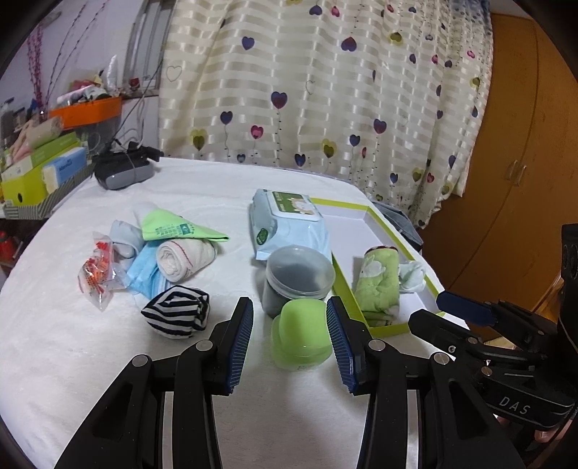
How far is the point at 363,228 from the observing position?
435 mm

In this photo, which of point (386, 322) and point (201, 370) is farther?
point (386, 322)

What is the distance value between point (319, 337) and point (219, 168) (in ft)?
1.622

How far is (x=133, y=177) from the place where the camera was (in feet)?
1.248

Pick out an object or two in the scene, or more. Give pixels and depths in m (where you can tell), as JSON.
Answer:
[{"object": "green cup", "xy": [301, 341], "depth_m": 0.156}, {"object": "green cloth", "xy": [169, 225], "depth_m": 0.221}, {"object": "blue mask", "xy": [144, 276], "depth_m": 0.199}, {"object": "rolled beige cloth", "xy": [186, 258], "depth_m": 0.210}, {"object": "striped sock ball", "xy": [177, 316], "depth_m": 0.183}, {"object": "lidded clear jar", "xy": [297, 277]}]

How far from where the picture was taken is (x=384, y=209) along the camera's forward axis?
791 millimetres

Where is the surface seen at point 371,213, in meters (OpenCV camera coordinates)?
(0.175, -0.068, 0.444)

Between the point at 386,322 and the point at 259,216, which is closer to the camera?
the point at 386,322

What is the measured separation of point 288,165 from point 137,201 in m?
0.560

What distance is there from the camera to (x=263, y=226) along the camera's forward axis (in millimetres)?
295

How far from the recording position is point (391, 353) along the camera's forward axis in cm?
7.0

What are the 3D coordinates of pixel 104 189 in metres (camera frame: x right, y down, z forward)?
(-0.404, -0.122, 0.356)

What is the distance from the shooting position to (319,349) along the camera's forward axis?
15.8cm

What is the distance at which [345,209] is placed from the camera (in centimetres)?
44.6

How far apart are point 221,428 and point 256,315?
0.127 meters

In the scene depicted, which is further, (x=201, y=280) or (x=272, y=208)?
(x=272, y=208)

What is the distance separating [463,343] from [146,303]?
0.281 metres

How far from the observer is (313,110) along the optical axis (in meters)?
0.656
